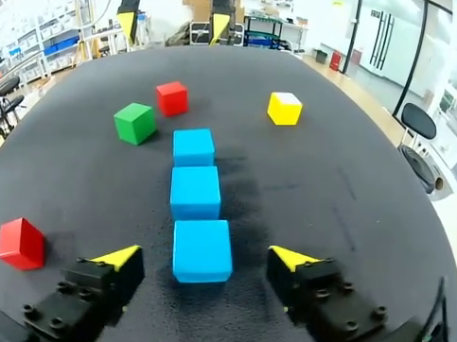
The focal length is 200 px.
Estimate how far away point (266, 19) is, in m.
2.743
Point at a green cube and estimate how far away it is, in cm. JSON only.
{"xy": [135, 121], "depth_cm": 17.6}
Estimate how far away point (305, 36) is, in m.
3.191
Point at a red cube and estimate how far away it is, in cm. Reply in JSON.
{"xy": [173, 93], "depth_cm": 21.1}
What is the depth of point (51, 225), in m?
0.128
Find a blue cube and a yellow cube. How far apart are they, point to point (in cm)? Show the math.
Blue cube: at (202, 247), depth ≈ 9.9 cm
Yellow cube: at (285, 109), depth ≈ 21.2 cm
Offset across the image ≈ 14.6 cm
Depth offset = 21.2 - 9.9 = 11.3 cm
Total distance = √(offset across the image² + depth offset²) = √(14.6² + 11.3²) = 18.5 cm
